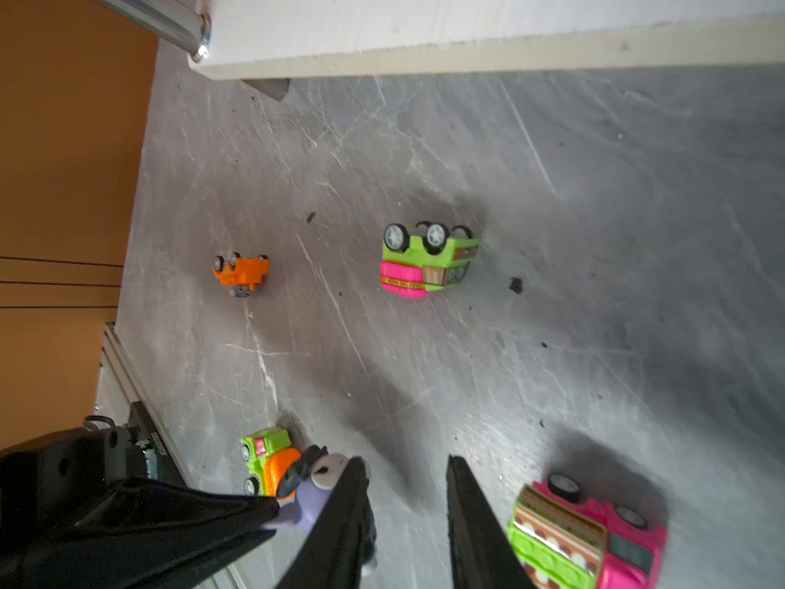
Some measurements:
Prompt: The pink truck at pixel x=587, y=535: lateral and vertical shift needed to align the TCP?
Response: Needs 6.2 centimeters right and 3.3 centimeters down to point at the pink truck at pixel x=587, y=535.

